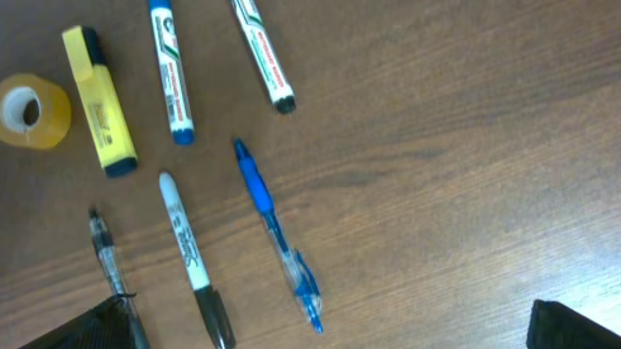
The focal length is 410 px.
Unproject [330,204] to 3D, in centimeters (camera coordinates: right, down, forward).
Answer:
(1.5, 2.1, 28.7)

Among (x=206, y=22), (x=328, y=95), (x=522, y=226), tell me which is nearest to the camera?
(x=522, y=226)

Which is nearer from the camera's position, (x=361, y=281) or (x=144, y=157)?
(x=361, y=281)

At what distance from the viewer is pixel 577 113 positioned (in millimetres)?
259

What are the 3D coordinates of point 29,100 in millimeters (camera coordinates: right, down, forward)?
(-217, -57, 329)

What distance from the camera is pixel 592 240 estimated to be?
0.252m

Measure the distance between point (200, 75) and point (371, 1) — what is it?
137mm

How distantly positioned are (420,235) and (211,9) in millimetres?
228

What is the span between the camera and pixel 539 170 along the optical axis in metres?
0.261

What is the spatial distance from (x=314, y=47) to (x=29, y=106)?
0.227 metres

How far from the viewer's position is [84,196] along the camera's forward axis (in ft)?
1.064

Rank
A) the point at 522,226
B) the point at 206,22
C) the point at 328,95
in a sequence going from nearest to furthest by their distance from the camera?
the point at 522,226 < the point at 328,95 < the point at 206,22

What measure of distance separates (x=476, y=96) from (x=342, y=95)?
9.2cm

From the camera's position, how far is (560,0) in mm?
266

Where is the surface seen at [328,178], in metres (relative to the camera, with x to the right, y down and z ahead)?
(0.013, 0.003, 0.288)

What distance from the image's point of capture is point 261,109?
0.989ft

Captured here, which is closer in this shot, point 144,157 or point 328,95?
point 328,95

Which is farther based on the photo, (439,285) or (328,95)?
(328,95)

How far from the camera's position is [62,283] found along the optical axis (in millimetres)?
322

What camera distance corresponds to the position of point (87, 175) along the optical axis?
32.5 cm

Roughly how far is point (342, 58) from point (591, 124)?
0.173m

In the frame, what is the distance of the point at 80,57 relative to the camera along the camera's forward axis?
0.314 metres

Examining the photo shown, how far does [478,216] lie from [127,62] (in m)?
0.285
